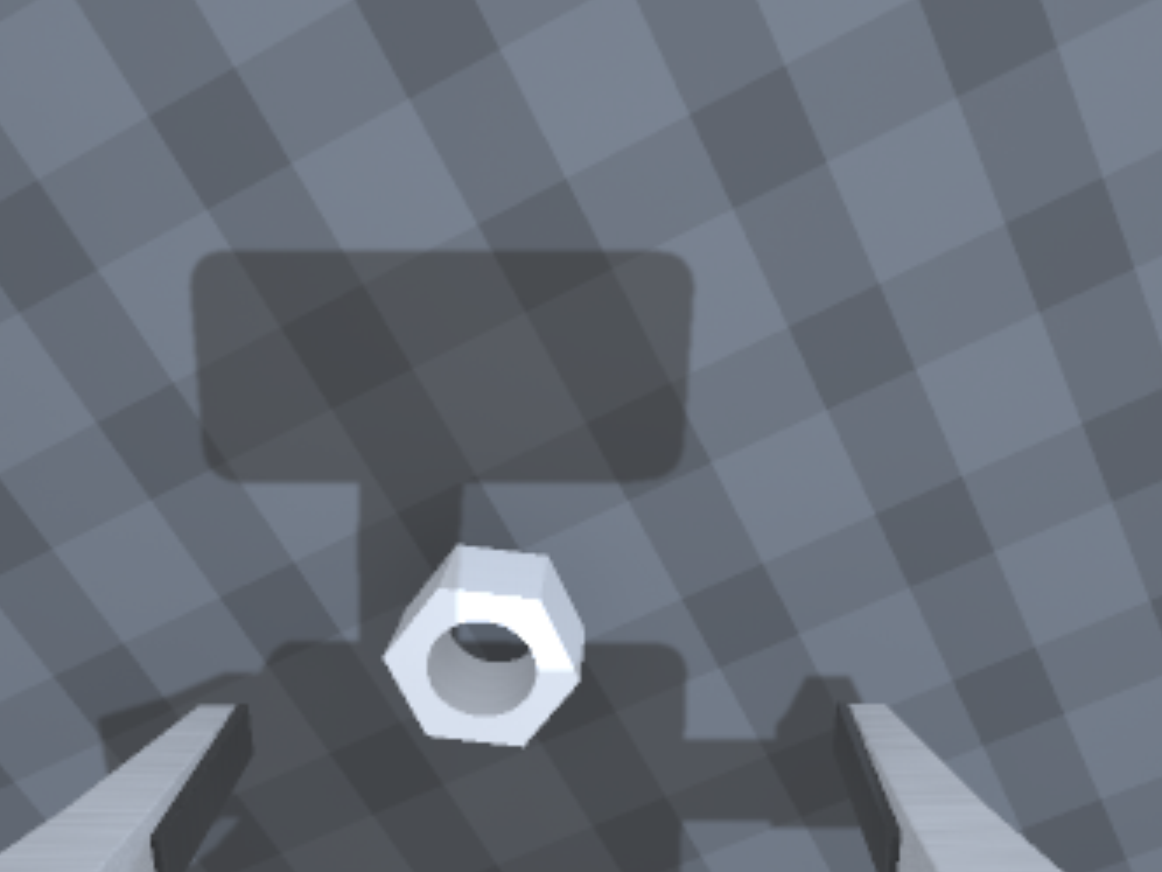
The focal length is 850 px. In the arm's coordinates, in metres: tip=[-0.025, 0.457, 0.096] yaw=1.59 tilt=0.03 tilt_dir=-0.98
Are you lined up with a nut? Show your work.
Nut: pixel (477, 684)
Where the gripper would land: (553, 672)
Error right in the image ≈ -0.011 m
Error up in the image ≈ 0.002 m
Image right, in the arm's axes = (cos(yaw), sin(yaw)) = (cos(1.59), sin(1.59)) = (-0.019, 1.000)
Image up, in the arm's axes = (-sin(yaw), cos(yaw)) = (-1.000, -0.019)
Move = error right · image right + error up · image up = -0.011 · (-0.019, 1.000) + 0.002 · (-1.000, -0.019) = (-0.002, -0.011) m
Goal = tip + move = (-0.025, 0.457) + (-0.002, -0.011) = (-0.027, 0.446) m
Distance to move = √((-0.002)² + (-0.011)²) = 0.011 m
Lined up (within 0.02 m)? 0.011 < 0.02, so yes
